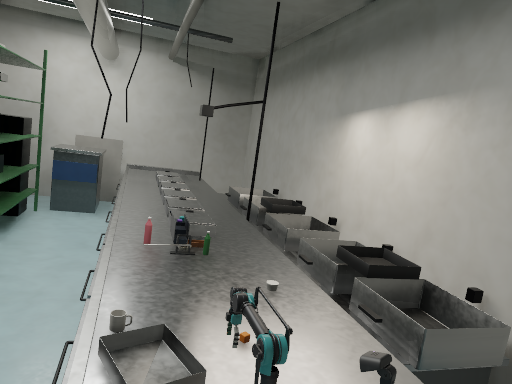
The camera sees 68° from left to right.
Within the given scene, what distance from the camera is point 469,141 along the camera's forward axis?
3.530m

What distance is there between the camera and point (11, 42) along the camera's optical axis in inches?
338.13

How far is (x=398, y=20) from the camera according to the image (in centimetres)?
470.7

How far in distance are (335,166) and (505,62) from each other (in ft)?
9.287

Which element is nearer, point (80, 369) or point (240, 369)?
point (80, 369)

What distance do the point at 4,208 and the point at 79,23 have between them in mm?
5093

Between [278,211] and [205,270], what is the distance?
2452 mm

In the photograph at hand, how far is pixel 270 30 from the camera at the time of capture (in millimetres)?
7408

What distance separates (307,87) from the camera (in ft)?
23.314

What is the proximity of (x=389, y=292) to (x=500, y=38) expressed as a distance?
245.3 cm

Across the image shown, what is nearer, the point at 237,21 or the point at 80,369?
the point at 80,369

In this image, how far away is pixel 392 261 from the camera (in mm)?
3783

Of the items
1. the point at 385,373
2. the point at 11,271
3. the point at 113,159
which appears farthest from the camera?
the point at 113,159

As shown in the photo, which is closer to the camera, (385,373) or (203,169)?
(385,373)

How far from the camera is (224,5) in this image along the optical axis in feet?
20.835

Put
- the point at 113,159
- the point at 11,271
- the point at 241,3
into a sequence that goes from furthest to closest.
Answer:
1. the point at 113,159
2. the point at 241,3
3. the point at 11,271

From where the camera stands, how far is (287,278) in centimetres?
345.3

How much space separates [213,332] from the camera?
2.338 metres

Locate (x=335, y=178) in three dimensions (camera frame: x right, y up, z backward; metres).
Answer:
(1.214, 0.206, -5.801)

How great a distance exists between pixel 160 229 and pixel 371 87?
10.897 ft

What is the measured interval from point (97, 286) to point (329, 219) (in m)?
3.659

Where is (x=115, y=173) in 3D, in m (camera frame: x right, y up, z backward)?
(-3.583, 0.472, -9.685)

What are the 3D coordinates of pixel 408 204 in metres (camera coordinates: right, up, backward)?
(1.696, -0.139, -4.223)
